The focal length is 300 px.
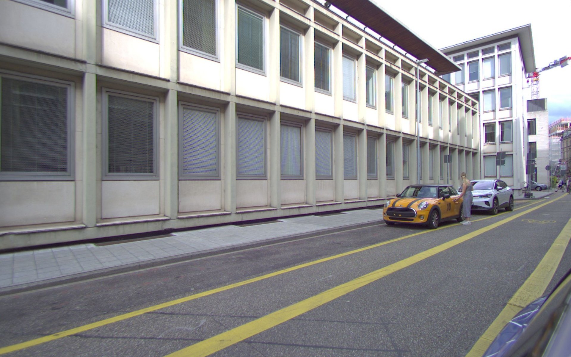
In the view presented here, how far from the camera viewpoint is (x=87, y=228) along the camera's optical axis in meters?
6.81

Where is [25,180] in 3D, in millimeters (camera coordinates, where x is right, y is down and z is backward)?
(-5507, 104, -6336)

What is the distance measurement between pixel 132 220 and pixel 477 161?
99.5ft

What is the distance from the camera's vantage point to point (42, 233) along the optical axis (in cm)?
628

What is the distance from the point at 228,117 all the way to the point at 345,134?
670 cm

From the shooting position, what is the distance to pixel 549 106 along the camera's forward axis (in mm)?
49985

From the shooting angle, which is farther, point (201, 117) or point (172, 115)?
point (201, 117)

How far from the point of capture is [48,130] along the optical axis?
9661 mm

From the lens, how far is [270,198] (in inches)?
432

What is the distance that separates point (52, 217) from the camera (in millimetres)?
6659

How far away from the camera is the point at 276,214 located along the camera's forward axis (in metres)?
10.7

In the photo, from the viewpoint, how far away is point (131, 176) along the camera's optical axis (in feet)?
25.5

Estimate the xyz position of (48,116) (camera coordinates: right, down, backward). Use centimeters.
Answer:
(-764, -186, -968)

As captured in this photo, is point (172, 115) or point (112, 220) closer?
point (112, 220)

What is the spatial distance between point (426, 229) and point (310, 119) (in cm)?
583

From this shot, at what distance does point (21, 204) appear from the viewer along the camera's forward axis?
6.31 meters

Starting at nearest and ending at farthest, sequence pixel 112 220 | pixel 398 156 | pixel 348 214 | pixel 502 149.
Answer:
pixel 112 220 < pixel 348 214 < pixel 398 156 < pixel 502 149

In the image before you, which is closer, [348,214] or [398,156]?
[348,214]

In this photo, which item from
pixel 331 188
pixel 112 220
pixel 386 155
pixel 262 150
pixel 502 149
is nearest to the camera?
pixel 112 220

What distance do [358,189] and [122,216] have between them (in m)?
10.8

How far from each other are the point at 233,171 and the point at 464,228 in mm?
7457

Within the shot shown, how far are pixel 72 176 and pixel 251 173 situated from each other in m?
5.16

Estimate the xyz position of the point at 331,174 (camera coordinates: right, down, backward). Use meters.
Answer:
(2.25, -0.01, -13.34)
